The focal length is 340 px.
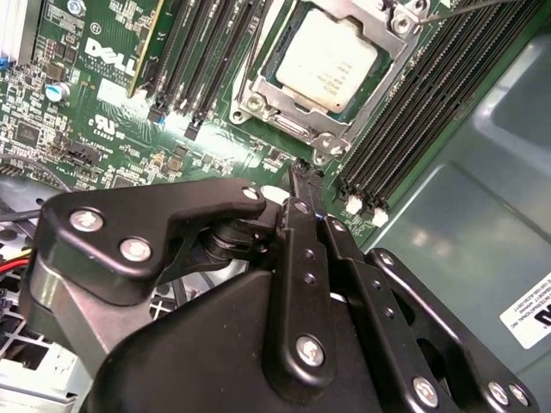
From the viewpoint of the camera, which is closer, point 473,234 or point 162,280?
point 162,280

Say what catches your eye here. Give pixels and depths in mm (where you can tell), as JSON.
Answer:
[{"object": "thin wire lever", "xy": [468, 9]}, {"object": "silvery cpu cover", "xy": [258, 93], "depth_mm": 183}]

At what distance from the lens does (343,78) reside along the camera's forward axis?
179mm

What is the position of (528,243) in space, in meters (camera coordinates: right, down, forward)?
(0.105, 0.016, 0.139)

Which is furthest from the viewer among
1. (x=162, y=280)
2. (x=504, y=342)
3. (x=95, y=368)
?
(x=504, y=342)

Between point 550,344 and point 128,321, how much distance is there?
0.14 metres

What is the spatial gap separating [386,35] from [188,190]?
5.28 inches

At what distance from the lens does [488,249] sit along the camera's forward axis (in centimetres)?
15.5

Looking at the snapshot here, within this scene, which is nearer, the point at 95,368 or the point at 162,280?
the point at 95,368

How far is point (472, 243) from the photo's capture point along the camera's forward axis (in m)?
0.16

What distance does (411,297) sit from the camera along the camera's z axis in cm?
10.8

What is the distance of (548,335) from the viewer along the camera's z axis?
11.9 cm

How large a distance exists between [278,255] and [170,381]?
0.156 feet

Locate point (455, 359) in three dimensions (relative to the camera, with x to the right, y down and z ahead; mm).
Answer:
(50, 43, 93)

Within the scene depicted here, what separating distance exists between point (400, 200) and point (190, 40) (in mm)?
158

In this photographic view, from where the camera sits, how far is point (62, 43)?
0.17 metres

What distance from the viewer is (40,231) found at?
67 millimetres

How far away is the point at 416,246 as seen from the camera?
0.20 metres
